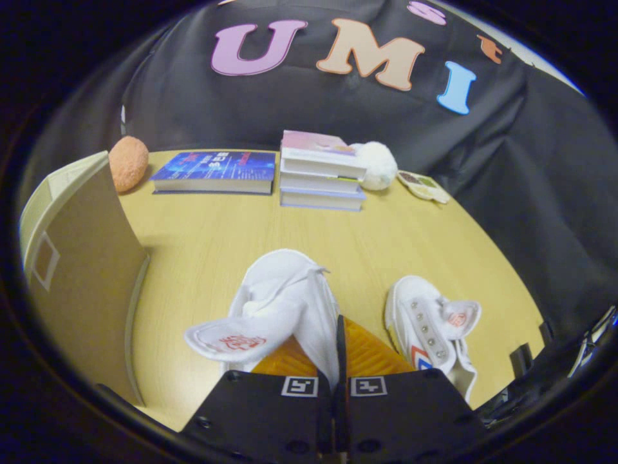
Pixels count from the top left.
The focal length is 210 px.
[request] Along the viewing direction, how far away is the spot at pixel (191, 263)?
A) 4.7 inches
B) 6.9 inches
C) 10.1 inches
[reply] C) 10.1 inches
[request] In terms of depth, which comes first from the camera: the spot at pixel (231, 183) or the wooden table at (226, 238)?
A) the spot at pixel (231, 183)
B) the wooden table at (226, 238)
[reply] B) the wooden table at (226, 238)
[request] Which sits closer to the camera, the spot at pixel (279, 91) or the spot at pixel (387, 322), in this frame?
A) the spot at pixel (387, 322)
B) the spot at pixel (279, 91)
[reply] A) the spot at pixel (387, 322)
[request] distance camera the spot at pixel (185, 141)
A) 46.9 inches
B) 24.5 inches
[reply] B) 24.5 inches
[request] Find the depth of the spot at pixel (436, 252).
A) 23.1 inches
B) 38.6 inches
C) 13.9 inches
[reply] C) 13.9 inches
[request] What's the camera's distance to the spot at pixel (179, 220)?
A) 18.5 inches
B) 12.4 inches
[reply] B) 12.4 inches
